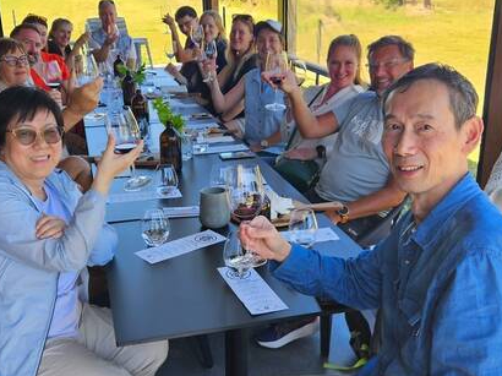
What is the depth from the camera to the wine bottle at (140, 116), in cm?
379.3
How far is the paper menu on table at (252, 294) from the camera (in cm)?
172.7
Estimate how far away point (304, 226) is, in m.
2.00
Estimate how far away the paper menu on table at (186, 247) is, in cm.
203.9
